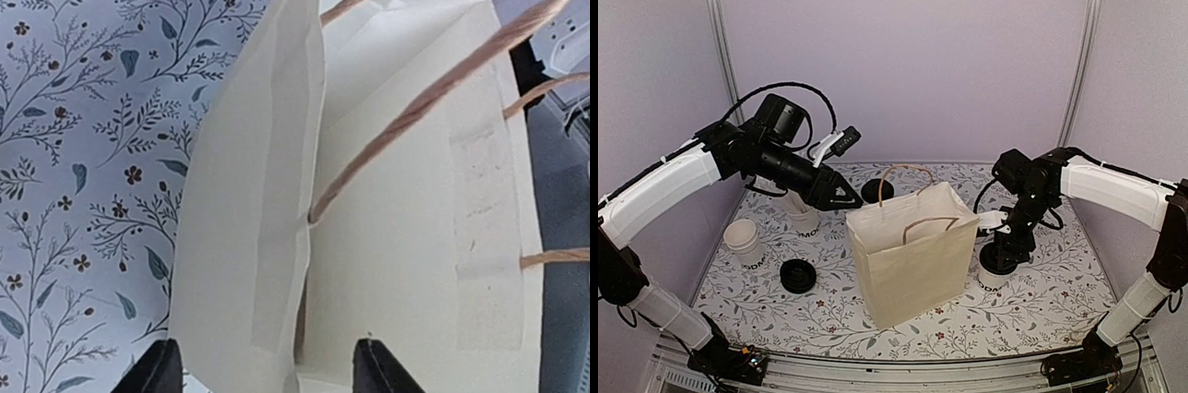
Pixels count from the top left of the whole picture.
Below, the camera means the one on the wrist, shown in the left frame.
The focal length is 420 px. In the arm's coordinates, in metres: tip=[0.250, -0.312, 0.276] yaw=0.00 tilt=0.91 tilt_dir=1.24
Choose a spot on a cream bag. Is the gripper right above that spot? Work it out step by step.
Cream bag: pixel (406, 265)
Where the gripper would land: (149, 323)
Error right in the image ≈ 0.124 m
Error up in the image ≈ 0.037 m
Image right, in the arm's axes = (cos(yaw), sin(yaw)) = (cos(0.00), sin(0.00)) = (1.000, 0.000)
Image up, in the arm's axes = (-sin(yaw), cos(yaw)) = (0.000, 1.000)
Move = error right * image right + error up * image up = 0.124 * (1.000, 0.000) + 0.037 * (0.000, 1.000) = (0.124, 0.037) m
Goal = tip + move = (0.250, -0.312) + (0.124, 0.037) = (0.374, -0.275) m
Distance to move = sqrt(0.124^2 + 0.037^2) = 0.129 m
Lined up (within 0.02 m)? 0.129 >= 0.02, so no
